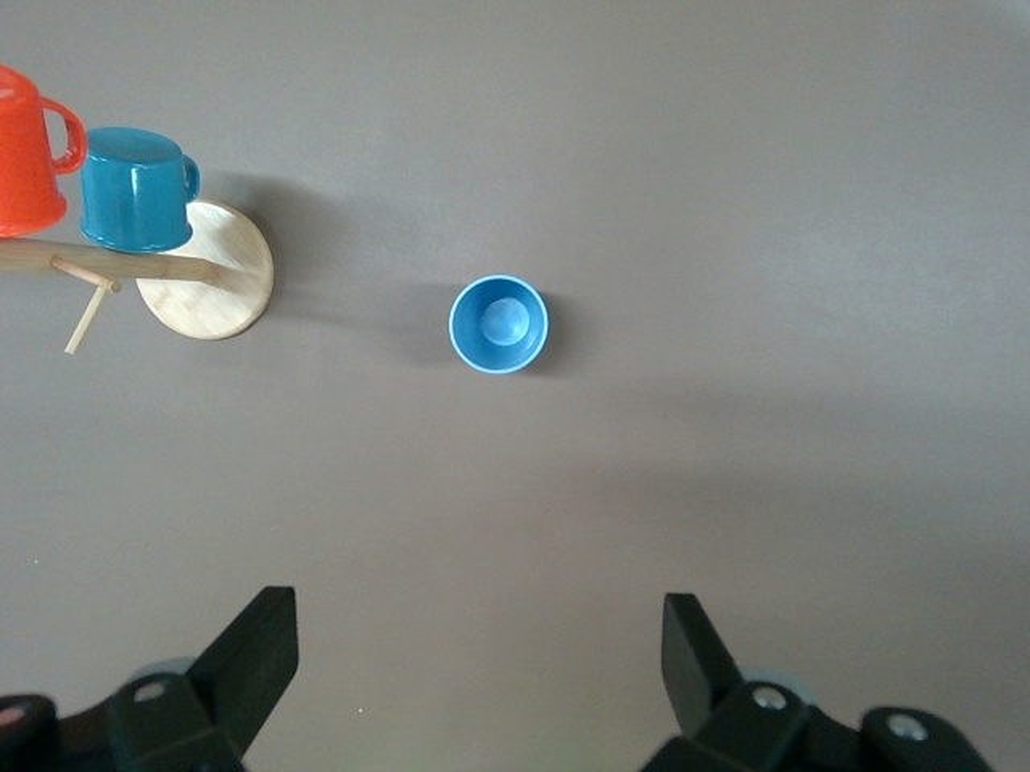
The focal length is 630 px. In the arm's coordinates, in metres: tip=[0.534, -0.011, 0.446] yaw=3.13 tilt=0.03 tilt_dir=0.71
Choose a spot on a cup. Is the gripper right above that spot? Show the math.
Cup: pixel (140, 180)
Where the gripper would land: (519, 407)
Error right in the image ≈ -0.261 m
Error up in the image ≈ 0.187 m
Image right, in the arm's axes = (cos(yaw), sin(yaw)) = (cos(3.13), sin(3.13)) = (-1.000, 0.012)
Image up, in the arm's axes = (-sin(yaw), cos(yaw)) = (-0.012, -1.000)
Move = error right * image right + error up * image up = -0.261 * (-1.000, 0.012) + 0.187 * (-0.012, -1.000) = (0.259, -0.190) m
Goal = tip + move = (0.534, -0.011) + (0.259, -0.190) = (0.793, -0.201) m
Length of the move = sqrt(0.259^2 + (-0.190)^2) = 0.321 m
Lined up (within 0.02 m)? 0.321 >= 0.02, so no
